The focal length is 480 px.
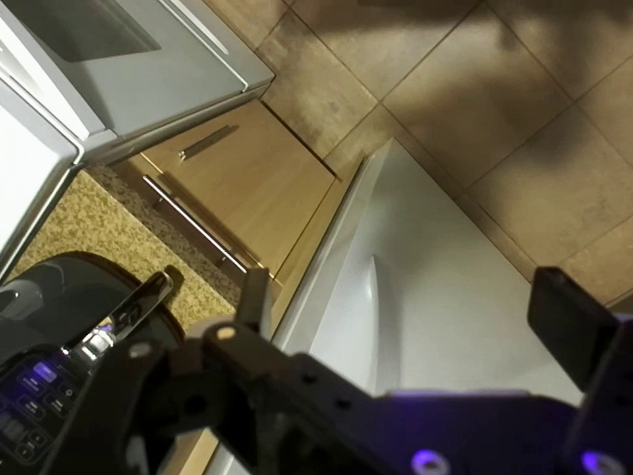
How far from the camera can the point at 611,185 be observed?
1.27 metres

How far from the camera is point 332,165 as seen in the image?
142.5 cm

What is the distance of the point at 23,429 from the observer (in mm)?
453

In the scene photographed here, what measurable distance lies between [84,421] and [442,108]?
4.347ft

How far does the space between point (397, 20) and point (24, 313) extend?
42.87 inches

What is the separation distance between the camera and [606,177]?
126.4 centimetres

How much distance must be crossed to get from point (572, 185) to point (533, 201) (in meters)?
0.10

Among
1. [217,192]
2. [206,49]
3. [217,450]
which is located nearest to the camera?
[217,450]

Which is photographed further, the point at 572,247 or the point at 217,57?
the point at 572,247

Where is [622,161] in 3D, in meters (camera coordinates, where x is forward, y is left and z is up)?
(1.243, -0.781, 0.195)

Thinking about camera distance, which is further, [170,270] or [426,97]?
[426,97]

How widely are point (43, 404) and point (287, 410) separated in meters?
0.49

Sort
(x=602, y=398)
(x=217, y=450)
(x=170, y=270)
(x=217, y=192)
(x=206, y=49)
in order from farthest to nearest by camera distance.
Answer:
(x=206, y=49) → (x=217, y=192) → (x=170, y=270) → (x=217, y=450) → (x=602, y=398)

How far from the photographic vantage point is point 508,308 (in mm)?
1031

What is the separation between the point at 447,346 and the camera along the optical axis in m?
0.69

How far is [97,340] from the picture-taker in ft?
1.76

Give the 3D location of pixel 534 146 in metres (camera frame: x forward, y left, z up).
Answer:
(1.278, -0.573, 0.241)

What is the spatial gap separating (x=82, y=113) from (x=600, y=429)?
682mm

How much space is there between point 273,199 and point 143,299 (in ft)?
1.53

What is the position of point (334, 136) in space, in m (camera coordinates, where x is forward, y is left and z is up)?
(1.394, -0.052, 0.292)

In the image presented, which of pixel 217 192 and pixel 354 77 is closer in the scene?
pixel 217 192

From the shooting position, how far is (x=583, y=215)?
1.31 metres

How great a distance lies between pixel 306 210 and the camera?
1090mm
